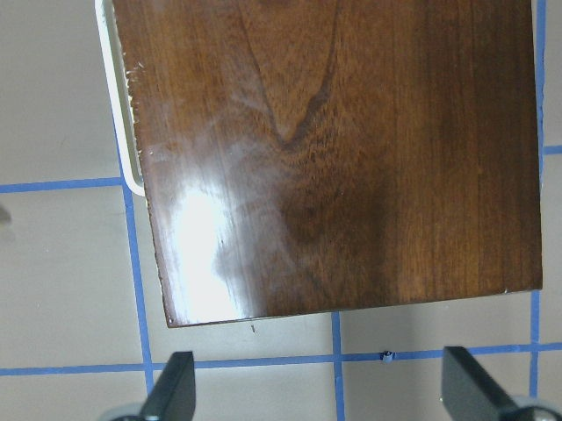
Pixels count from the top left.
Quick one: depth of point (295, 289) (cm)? About 28.8 cm
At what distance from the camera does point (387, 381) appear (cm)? About 51.5 cm
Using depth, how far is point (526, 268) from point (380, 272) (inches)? About 4.0 in
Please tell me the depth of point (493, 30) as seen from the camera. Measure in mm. About 261 mm
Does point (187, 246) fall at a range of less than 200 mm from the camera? No
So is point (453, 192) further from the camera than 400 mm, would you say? No
